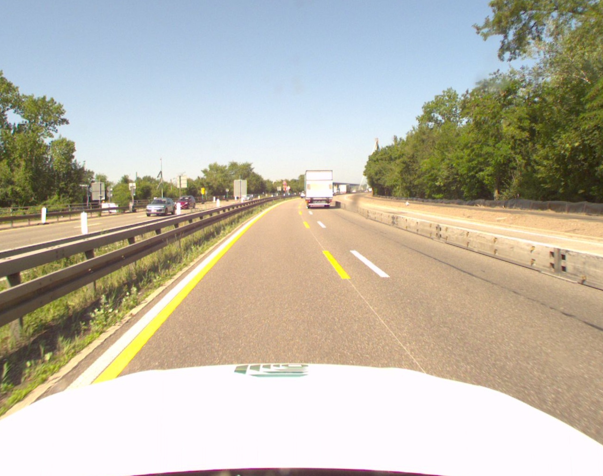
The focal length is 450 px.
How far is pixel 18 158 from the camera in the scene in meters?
46.1

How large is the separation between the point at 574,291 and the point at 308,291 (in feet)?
12.7

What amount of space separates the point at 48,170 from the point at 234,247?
43.7m

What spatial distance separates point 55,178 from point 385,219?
40376 mm

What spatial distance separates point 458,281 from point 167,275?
5.00 meters

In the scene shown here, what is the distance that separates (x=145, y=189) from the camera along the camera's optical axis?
217 ft

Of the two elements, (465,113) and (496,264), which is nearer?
(496,264)

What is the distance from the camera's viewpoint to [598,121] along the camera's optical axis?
70.6 ft

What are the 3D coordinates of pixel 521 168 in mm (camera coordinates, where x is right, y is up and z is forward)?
(14664, 4745, 31608)

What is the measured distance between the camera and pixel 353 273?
8.61m

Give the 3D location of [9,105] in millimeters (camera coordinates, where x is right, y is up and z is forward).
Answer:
(-34646, 15459, 49809)

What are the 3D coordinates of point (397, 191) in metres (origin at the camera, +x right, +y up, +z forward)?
(14.75, 7.49, 72.78)

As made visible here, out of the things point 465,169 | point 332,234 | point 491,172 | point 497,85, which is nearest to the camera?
point 332,234

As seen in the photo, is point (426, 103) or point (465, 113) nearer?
point (465, 113)

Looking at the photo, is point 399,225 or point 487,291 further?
point 399,225

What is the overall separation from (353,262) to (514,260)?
10.8 feet

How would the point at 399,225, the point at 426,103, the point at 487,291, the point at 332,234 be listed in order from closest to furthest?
the point at 487,291 → the point at 332,234 → the point at 399,225 → the point at 426,103

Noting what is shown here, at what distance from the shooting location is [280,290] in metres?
7.09

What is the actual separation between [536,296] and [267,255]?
585 cm

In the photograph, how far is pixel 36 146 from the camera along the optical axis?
45061 mm

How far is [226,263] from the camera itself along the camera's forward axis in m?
9.81

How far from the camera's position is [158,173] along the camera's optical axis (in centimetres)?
7276

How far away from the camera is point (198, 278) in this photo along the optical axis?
8173 mm
